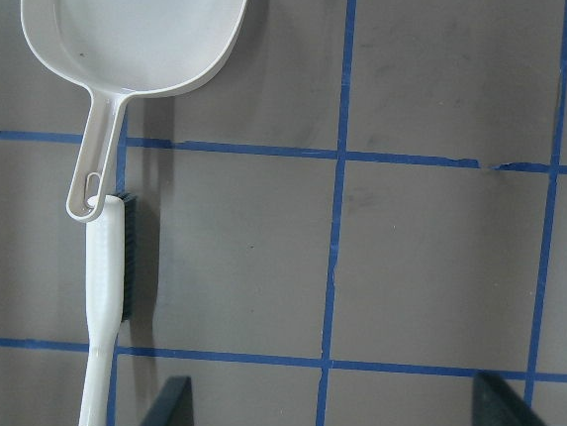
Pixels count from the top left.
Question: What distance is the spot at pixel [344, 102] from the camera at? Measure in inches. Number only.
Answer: 19.7

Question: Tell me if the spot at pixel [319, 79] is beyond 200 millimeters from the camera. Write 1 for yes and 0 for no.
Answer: 1

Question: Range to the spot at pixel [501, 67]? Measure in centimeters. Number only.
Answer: 49.0

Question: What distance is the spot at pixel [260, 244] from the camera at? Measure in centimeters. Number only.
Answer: 51.7

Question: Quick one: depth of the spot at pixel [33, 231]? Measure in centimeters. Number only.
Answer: 52.8

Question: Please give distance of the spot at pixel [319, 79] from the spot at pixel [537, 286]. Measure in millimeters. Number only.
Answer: 338

